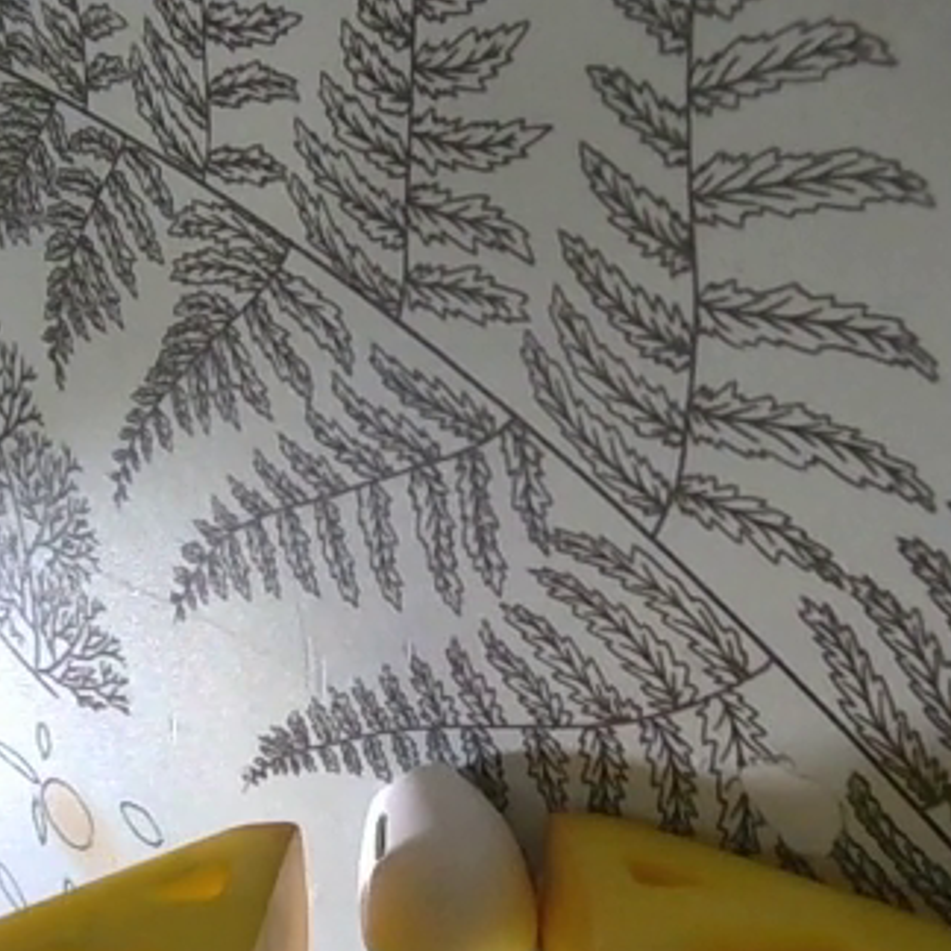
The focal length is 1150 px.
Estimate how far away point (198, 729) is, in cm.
11.6
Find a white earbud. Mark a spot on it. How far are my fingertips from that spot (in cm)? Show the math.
Where the fingertips would meet: pixel (431, 873), depth ≈ 9.3 cm
White earbud: pixel (444, 884), depth ≈ 8.8 cm
Ahead = object depth - fingertip depth = 8.8 - 9.3 = -0.5 cm
Right of the fingertips ≈ 0.1 cm
Down from the fingertips ≈ -0.1 cm
Straight-line distance = sqrt(ahead^2 + right^2 + down^2) = sqrt((-0.5)^2 + 0.1^2 + (-0.1)^2) = 0.5 cm
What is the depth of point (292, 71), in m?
0.086
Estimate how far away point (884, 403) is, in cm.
6.8
